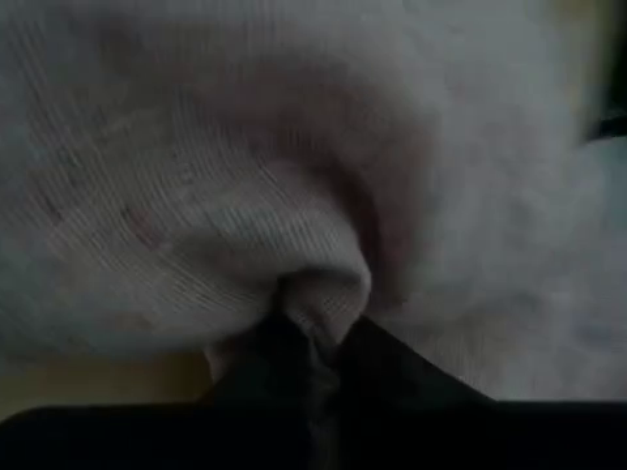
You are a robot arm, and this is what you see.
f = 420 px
depth at the surface at (234, 321) = 8.7cm
the surface at (260, 304) depth = 8.8cm
estimated depth of the surface at (251, 316) = 8.8cm
the surface at (157, 244)–the surface at (335, 377) distance = 4.4cm
Distance (the surface at (234, 321), the surface at (118, 291)) = 2.4cm
measured distance the surface at (251, 316) to the surface at (321, 328) = 1.5cm
